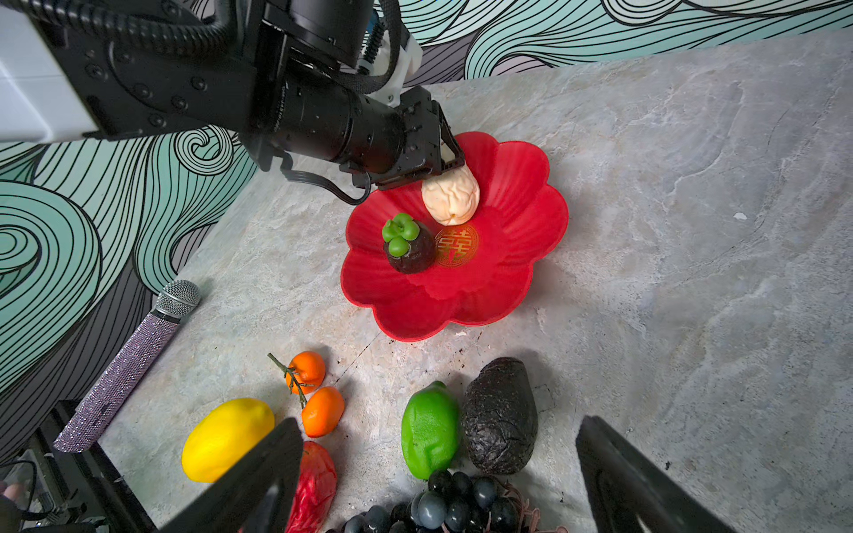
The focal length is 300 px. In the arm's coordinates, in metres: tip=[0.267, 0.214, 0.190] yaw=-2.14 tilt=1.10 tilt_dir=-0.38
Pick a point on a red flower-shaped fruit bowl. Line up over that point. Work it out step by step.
Red flower-shaped fruit bowl: at (475, 284)
Where the gripper would land: (504, 458)
Offset right in the image ≈ -0.018 m
Offset up in the image ≈ 0.155 m
Image right, in the arm's axes = (cos(yaw), sin(yaw)) = (cos(-2.14), sin(-2.14)) = (-0.539, -0.842)
Image up, in the arm's axes = (-sin(yaw), cos(yaw)) = (0.842, -0.539)
Move = offset right * image right + offset up * image up = -0.018 * (-0.539, -0.842) + 0.155 * (0.842, -0.539) = (0.140, -0.068) m
Target = tip + move = (0.267, 0.214) + (0.140, -0.068) = (0.407, 0.146) m
Distance to move = sqrt(0.140^2 + (-0.068)^2) = 0.156 m
Lined up before the move (within 0.02 m)? 0.156 >= 0.02, so no
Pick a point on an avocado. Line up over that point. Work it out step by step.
Avocado: at (499, 407)
Where the gripper would land: (504, 458)
Offset right in the image ≈ 0.001 m
Offset up in the image ≈ 0.029 m
Image right, in the arm's axes = (cos(yaw), sin(yaw)) = (cos(-2.14), sin(-2.14)) = (-0.539, -0.842)
Image up, in the arm's axes = (-sin(yaw), cos(yaw)) = (0.842, -0.539)
Move = offset right * image right + offset up * image up = 0.001 * (-0.539, -0.842) + 0.029 * (0.842, -0.539) = (0.024, -0.016) m
Target = tip + move = (0.267, 0.214) + (0.024, -0.016) = (0.291, 0.198) m
Distance to move = sqrt(0.024^2 + (-0.016)^2) = 0.029 m
Lined up before the move (within 0.02 m)? 0.029 >= 0.02, so no
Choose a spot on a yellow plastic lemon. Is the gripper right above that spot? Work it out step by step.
Yellow plastic lemon: at (235, 426)
Where the gripper would land: (504, 458)
Offset right in the image ≈ -0.253 m
Offset up in the image ≈ 0.029 m
Image right, in the arm's axes = (cos(yaw), sin(yaw)) = (cos(-2.14), sin(-2.14)) = (-0.539, -0.842)
Image up, in the arm's axes = (-sin(yaw), cos(yaw)) = (0.842, -0.539)
Move = offset right * image right + offset up * image up = -0.253 * (-0.539, -0.842) + 0.029 * (0.842, -0.539) = (0.161, 0.197) m
Target = tip + move = (0.267, 0.214) + (0.161, 0.197) = (0.428, 0.411) m
Distance to move = sqrt(0.161^2 + 0.197^2) = 0.254 m
Lined up (within 0.02 m)? 0.254 >= 0.02, so no
